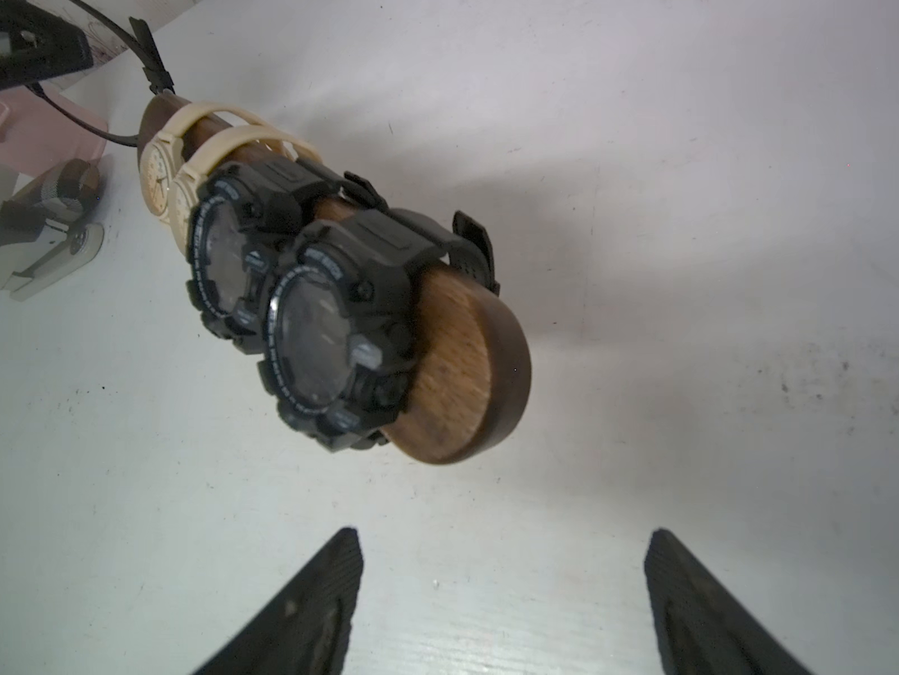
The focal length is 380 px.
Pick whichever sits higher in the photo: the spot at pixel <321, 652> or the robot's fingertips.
the robot's fingertips
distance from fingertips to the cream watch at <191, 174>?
around 7.0 in
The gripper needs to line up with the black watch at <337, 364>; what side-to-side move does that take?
left by 1.7 in
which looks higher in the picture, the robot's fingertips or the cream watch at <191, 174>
the cream watch at <191, 174>
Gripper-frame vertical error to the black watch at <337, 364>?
up by 1.4 in
